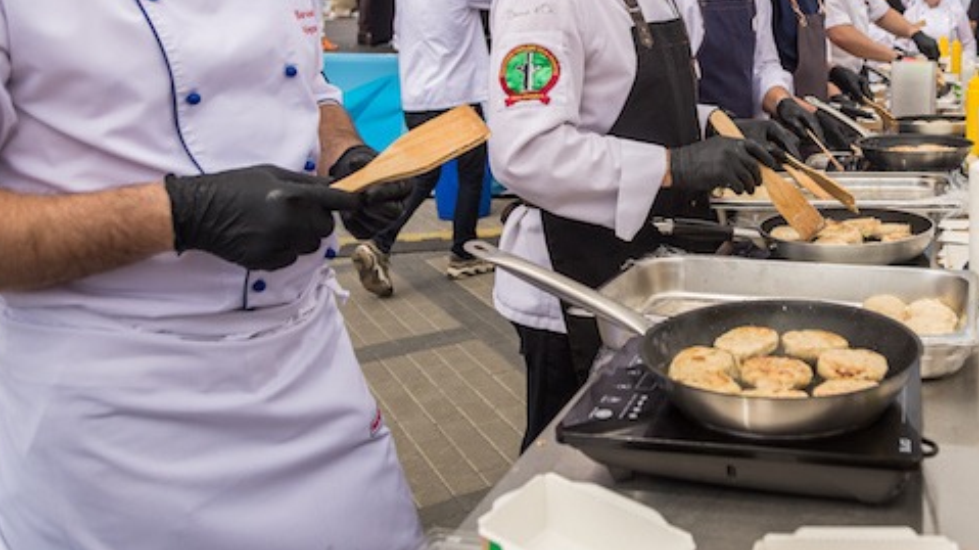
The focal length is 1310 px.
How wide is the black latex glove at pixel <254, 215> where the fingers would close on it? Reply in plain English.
Something like 0.10 m.

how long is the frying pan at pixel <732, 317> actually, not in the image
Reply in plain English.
It comes to about 0.46 m.

